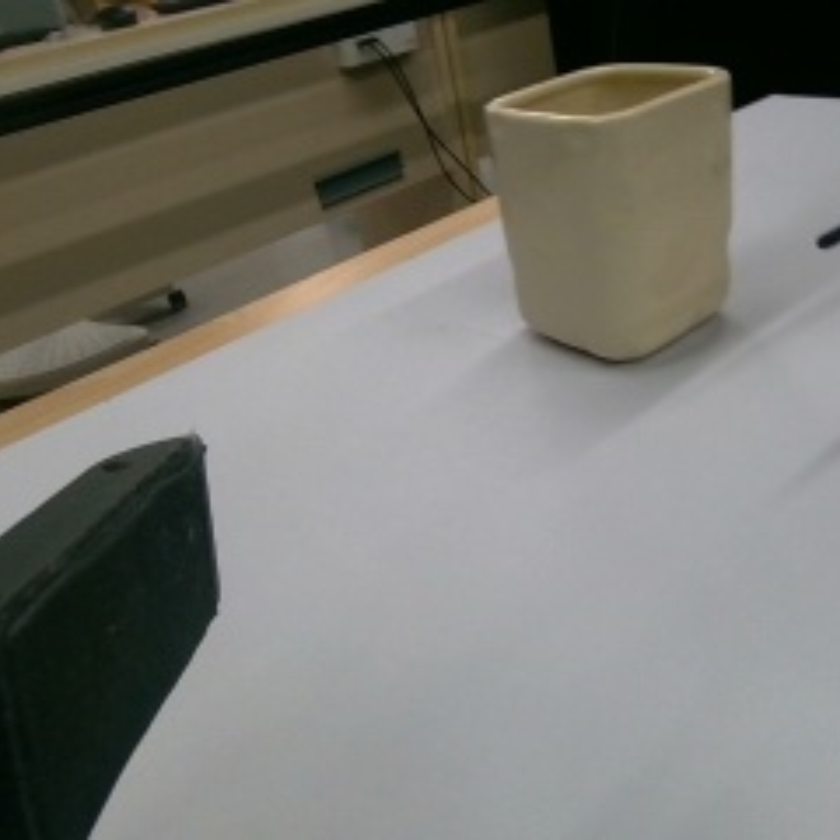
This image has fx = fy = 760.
The width across the cup at [610, 138] works out to 9.7 centimetres.
The cup at [610, 138] has a depth from the camera of 27.4 centimetres.
